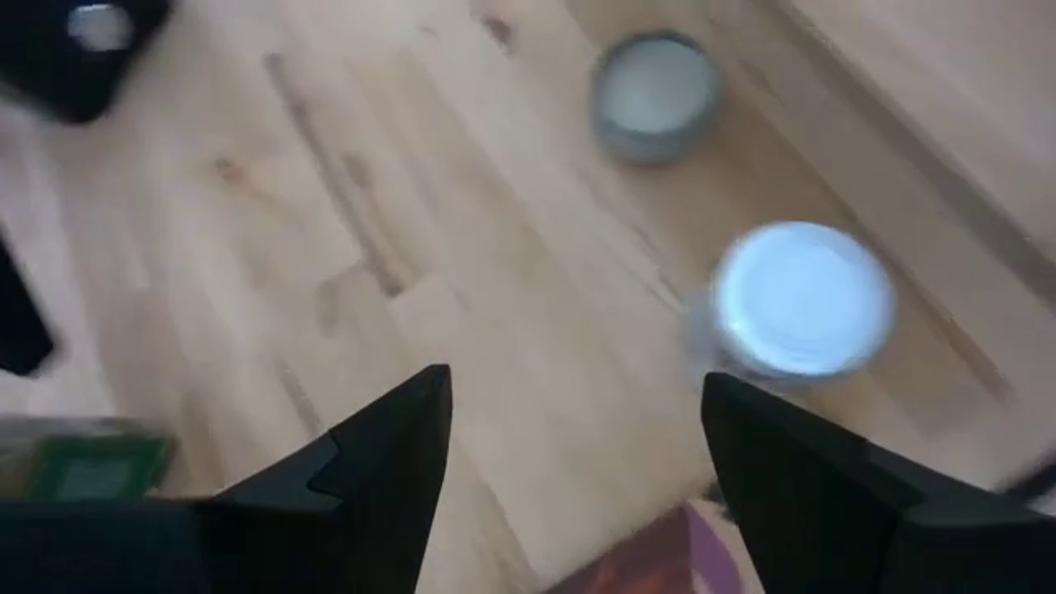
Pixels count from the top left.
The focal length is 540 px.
Operator: If the robot kept only the left half of the image, would the white-lidded jar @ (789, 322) still be visible?
Robot: No
Operator: Hooking the white-lidded jar and towing it leftward across the picture would take it which way, toward the centre or away from the centre?
Robot: Toward the centre
